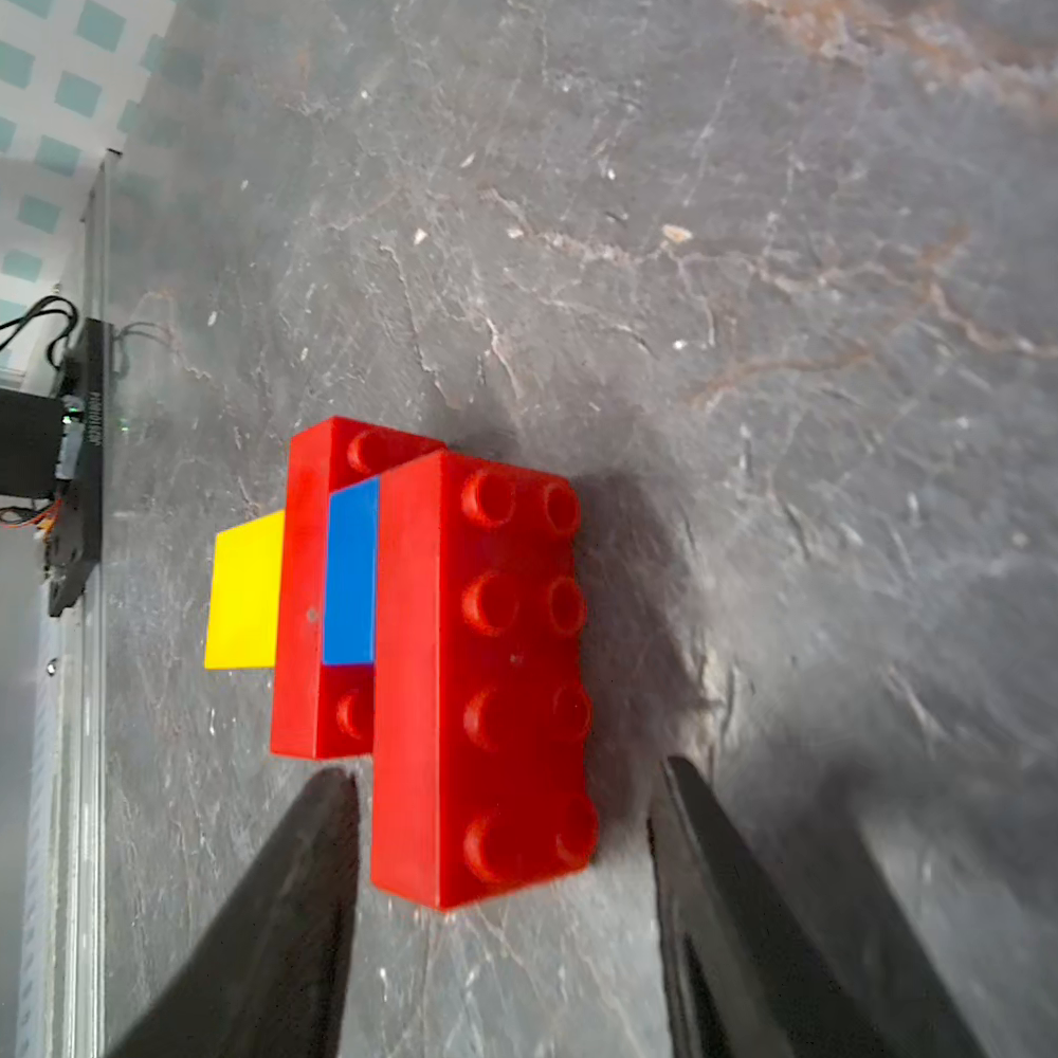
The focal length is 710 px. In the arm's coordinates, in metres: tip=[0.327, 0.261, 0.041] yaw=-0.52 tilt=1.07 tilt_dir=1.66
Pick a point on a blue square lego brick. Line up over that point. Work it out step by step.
Blue square lego brick: at (357, 503)
Where the gripper would land: (637, 812)
Offset right in the image: about -0.039 m
Offset up in the image: about 0.049 m
Image right, in the arm's axes = (cos(yaw), sin(yaw)) = (cos(-0.52), sin(-0.52)) = (0.868, -0.497)
Image up, in the arm's axes = (-sin(yaw), cos(yaw)) = (0.497, 0.868)
Move = offset right * image right + offset up * image up = -0.039 * (0.868, -0.497) + 0.049 * (0.497, 0.868) = (-0.009, 0.062) m
Target = tip + move = (0.327, 0.261) + (-0.009, 0.062) = (0.318, 0.323) m
Length of the move = sqrt((-0.009)^2 + 0.062^2) = 0.063 m
Already lined up (within 0.02 m)? 0.063 >= 0.02, so no
